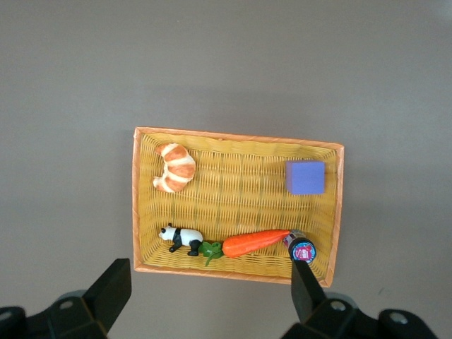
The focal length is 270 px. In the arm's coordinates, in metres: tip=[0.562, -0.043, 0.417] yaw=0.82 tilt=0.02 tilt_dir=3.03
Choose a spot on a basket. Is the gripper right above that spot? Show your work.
Basket: pixel (236, 194)
Where the gripper would land: (225, 187)
Error right in the picture ≈ 0.021 m
Error up in the picture ≈ -0.016 m
Picture right, in the arm's axes = (cos(yaw), sin(yaw)) = (cos(0.82), sin(0.82)) = (0.682, 0.731)
Picture up, in the arm's axes = (-sin(yaw), cos(yaw)) = (-0.731, 0.682)
Move = error right × picture right + error up × picture up = 0.021 × (0.682, 0.731) + (-0.016) × (-0.731, 0.682) = (0.026, 0.004) m
Goal = tip + move = (0.562, -0.043) + (0.026, 0.004) = (0.588, -0.039) m
Length of the move = √(0.026² + 0.004²) = 0.026 m
Lined up (within 0.02 m)? 0.026 ≥ 0.02, so no
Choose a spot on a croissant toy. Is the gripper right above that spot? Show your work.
Croissant toy: pixel (179, 166)
Where the gripper would land: (225, 187)
Error right in the picture ≈ -0.087 m
Error up in the picture ≈ 0.048 m
Picture right, in the arm's axes = (cos(yaw), sin(yaw)) = (cos(0.82), sin(0.82)) = (0.682, 0.731)
Picture up, in the arm's axes = (-sin(yaw), cos(yaw)) = (-0.731, 0.682)
Move = error right × picture right + error up × picture up = -0.087 × (0.682, 0.731) + 0.048 × (-0.731, 0.682) = (-0.094, -0.031) m
Goal = tip + move = (0.562, -0.043) + (-0.094, -0.031) = (0.468, -0.074) m
Length of the move = √((-0.094)² + (-0.031)²) = 0.099 m
Lined up (within 0.02 m)? 0.099 ≥ 0.02, so no
